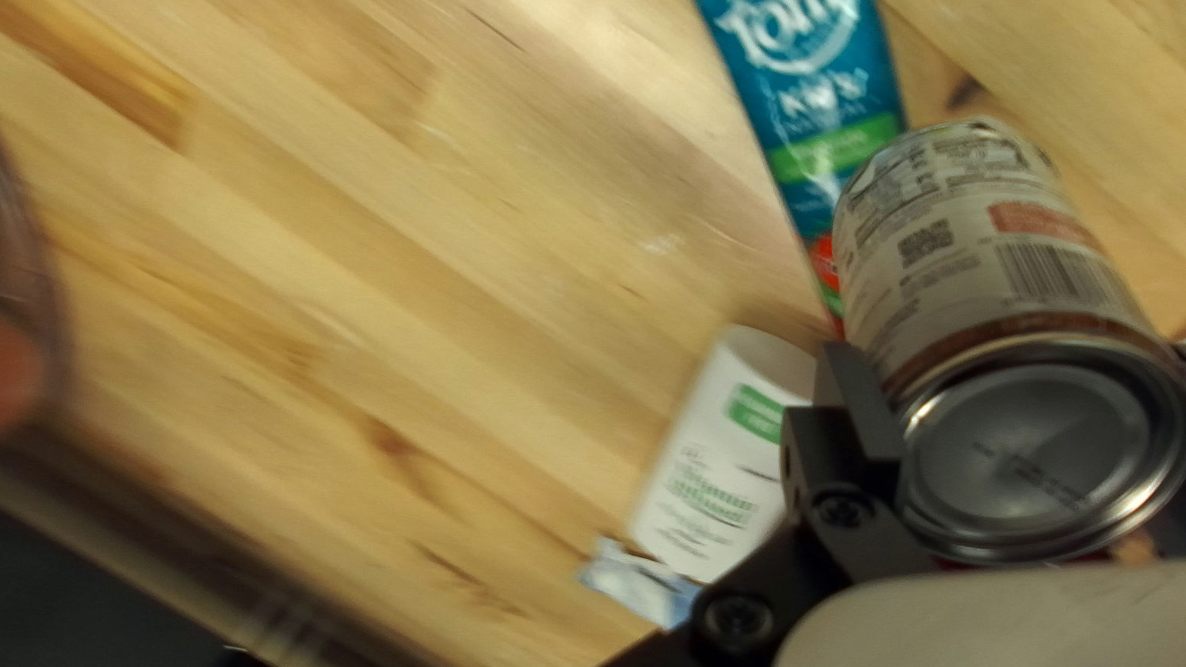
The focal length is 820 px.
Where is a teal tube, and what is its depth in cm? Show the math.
Location: (814, 109)
Endpoints: (763, 151), (898, 94)
Size in the image = √((898 − 763)² + (151 − 94)²) = 147 px
Actual size ≈ 4.1 cm
Distance from the camera = focal length × actual size / size in the image = 820 × 4.1 / 147 = 22.9 cm
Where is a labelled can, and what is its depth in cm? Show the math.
Location: (999, 255)
Endpoints: (882, 378), (1135, 302)
Size in the image = √((1135 − 882)² + (378 − 302)²) = 264 px
Actual size ≈ 4.1 cm
Distance from the camera = focal length × actual size / size in the image = 820 × 4.1 / 264 = 12.7 cm
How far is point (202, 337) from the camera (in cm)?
39.6
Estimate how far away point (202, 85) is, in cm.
31.0
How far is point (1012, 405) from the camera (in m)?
0.13
